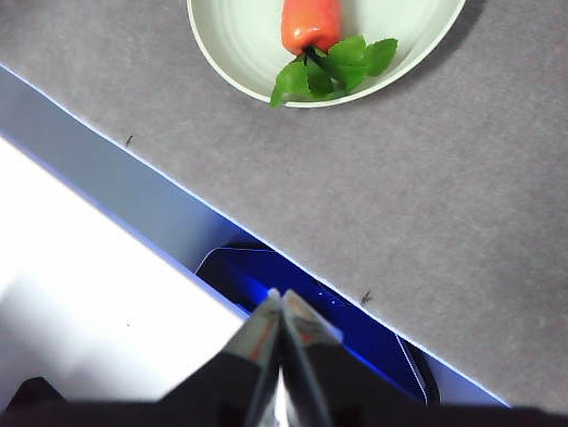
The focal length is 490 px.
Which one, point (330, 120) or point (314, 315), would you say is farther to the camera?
point (330, 120)

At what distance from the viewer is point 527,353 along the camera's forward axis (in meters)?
0.288

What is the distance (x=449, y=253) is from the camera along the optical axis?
30.7 cm

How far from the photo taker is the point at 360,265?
32.1 cm

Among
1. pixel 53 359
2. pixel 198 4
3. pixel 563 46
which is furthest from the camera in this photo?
pixel 53 359

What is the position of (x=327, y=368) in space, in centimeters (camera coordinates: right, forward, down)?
(0.8, 9.1, 2.9)

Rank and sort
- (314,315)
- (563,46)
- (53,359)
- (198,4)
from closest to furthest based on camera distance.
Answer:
1. (314,315)
2. (563,46)
3. (198,4)
4. (53,359)

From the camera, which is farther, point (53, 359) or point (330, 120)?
point (53, 359)

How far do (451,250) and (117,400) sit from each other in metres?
0.270

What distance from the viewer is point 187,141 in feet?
1.212

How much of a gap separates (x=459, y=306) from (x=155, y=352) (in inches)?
8.58

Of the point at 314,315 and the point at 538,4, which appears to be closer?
the point at 314,315

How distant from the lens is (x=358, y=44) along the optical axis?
0.976 ft

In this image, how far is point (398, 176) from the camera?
0.323 metres

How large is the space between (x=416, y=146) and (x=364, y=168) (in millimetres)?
37

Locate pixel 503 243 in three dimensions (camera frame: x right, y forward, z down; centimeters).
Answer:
(13.3, 29.9, 1.8)

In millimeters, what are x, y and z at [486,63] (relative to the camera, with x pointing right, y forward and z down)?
(130, 317, -97)

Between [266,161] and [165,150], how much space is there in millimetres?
82

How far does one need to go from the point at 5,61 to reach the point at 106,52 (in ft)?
0.334

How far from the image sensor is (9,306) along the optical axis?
0.408 m

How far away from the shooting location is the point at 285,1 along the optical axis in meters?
0.330

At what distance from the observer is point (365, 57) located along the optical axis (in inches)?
11.84

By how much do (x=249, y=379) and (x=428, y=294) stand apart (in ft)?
0.791
